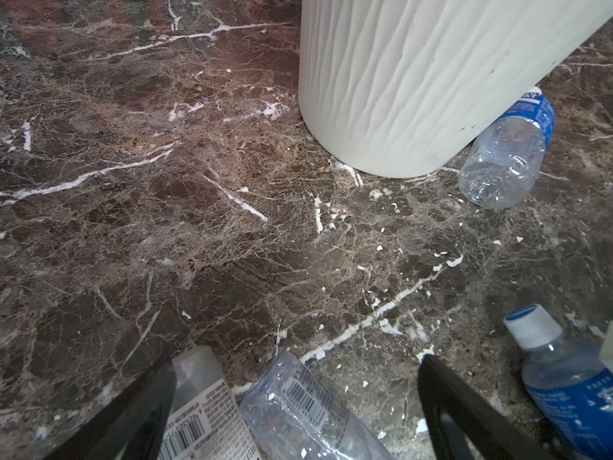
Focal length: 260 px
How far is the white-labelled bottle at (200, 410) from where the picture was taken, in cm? about 15.2cm
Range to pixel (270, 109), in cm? about 31.7cm
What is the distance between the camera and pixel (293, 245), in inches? about 10.1in
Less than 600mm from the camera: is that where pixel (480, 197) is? yes
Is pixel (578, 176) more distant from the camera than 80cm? no
